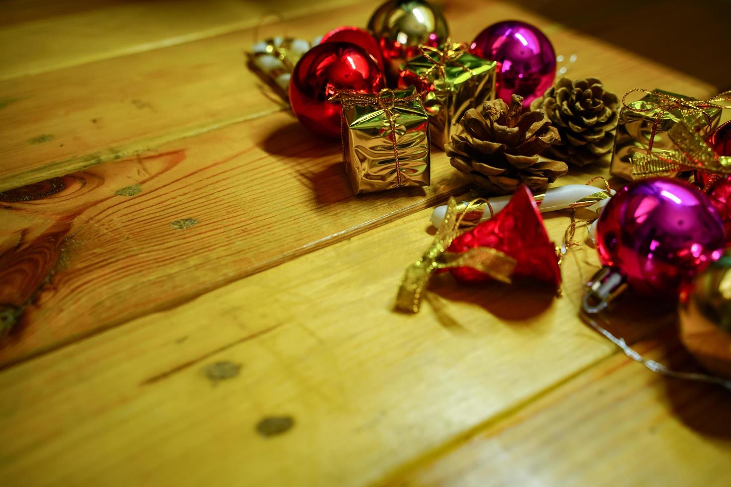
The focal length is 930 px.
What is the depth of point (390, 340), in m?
0.29
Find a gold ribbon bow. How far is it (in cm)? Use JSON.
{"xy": [450, 261], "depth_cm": 30.3}
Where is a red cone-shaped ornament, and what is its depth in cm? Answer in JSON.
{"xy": [512, 242], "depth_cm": 30.0}
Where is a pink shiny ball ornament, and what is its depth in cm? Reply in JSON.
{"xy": [659, 235], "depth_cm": 28.2}
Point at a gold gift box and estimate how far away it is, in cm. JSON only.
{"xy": [643, 127], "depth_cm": 33.3}
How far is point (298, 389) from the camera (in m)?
0.28
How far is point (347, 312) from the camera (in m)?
0.30
